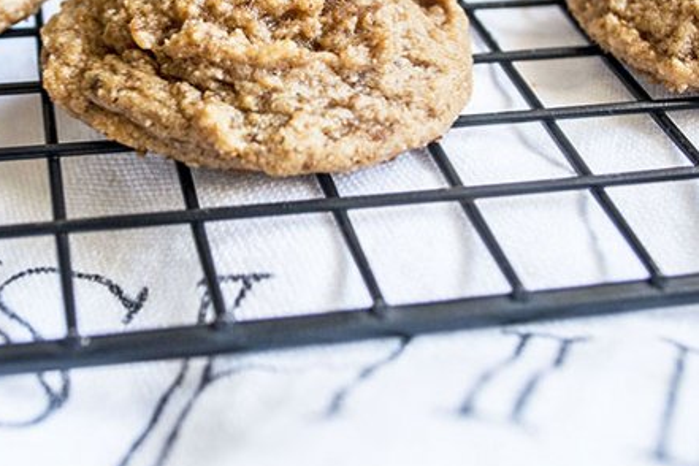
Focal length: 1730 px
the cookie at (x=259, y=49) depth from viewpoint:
27.0 centimeters
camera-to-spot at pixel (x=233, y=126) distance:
26.4 centimeters
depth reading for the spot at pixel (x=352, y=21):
28.0 centimeters
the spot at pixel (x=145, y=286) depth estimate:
25.7 centimeters
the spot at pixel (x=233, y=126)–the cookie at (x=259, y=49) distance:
1.4 centimeters
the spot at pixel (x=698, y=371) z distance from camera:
24.9 centimeters
